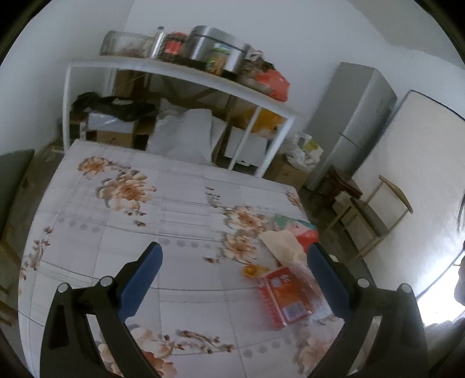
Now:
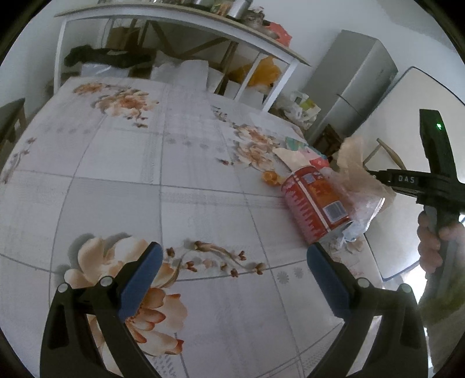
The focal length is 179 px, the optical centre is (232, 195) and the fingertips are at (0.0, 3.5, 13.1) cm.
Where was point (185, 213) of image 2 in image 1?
[178, 310]
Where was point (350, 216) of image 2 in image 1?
[308, 313]
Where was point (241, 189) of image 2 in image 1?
[223, 286]
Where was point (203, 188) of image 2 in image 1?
[191, 289]
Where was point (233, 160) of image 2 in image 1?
[219, 256]
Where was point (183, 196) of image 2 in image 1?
[176, 297]
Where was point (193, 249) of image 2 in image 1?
[182, 335]
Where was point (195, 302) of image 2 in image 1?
[182, 367]
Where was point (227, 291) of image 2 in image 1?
[204, 362]
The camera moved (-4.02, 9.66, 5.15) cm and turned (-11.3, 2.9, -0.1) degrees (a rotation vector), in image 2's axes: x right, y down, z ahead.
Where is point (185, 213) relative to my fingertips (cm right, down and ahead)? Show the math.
Match in image 1: (178, 310)
Lens distortion: too large to triangulate
Depth by eye ≈ 16.6 cm
Right of the camera = (x - centre x) × depth / focal length = (185 - 232) × 16.6 / 179 = -4.4 cm
Down from the camera = (y - centre y) × depth / focal length = (213 - 195) × 16.6 / 179 = 1.7 cm
From the fingertips = (right, down, depth) - fingertips = (-4.4, 1.7, 16.6) - (0.0, 3.5, 13.1) = (-4.4, -1.8, 3.5) cm
Between the fingers? no
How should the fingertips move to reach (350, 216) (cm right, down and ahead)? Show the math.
Match in image 1: (308, 313)
Lens distortion: significant, but it mostly cancels in the depth
Without the rotation = (308, 313) rotated by (11.3, -2.9, 0.1) degrees = (291, 266)
Parallax in x = 291 - 350 = -59 px
Pixels from centre = 291 - 232 = 59 px
Depth = (focal length × move right - pixels from centre × move ahead) / parallax = (179 × (-4.02) - 59 × 5.15) / (-59) = (-719.58 - 303.85) / (-59) = -1023.43 / (-59) = 17.3 cm
Right of the camera ≈ 13.6 cm
Down from the camera ≈ 2.4 cm
From the fingertips = (right, down, depth) - fingertips = (13.6, 2.4, 17.3) - (0.0, 3.5, 13.1) = (13.6, -1.1, 4.2) cm
Between the fingers? no
